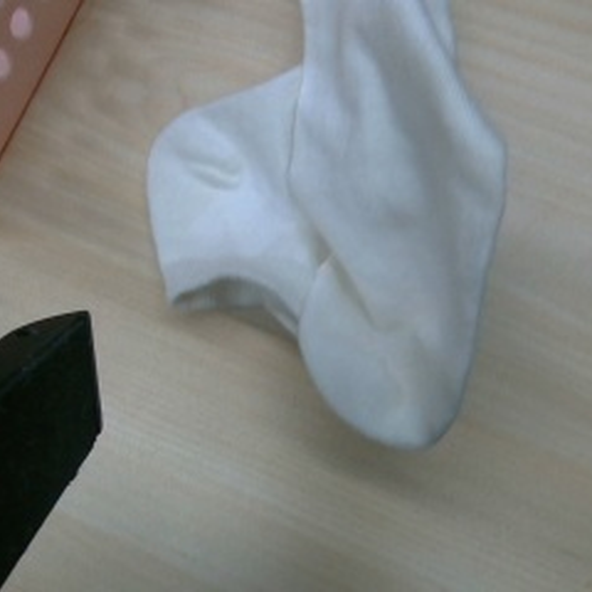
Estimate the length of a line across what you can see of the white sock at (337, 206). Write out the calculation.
Real span: about 11.8 cm
Edges: (149, 168), (495, 238)
Span in pixels = sqrt((495 - 149)^2 + (238 - 168)^2) = 353 px
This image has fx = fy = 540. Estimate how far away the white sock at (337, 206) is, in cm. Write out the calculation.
Distance = focal length * real span / span in pixels = 540 * 11.8 / 353 = 18.1 cm
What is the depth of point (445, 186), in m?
0.179
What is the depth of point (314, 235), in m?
0.180
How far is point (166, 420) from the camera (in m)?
0.176
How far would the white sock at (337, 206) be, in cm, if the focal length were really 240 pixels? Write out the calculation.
Distance = focal length * real span / span in pixels = 240 * 11.8 / 353 = 8.0 cm
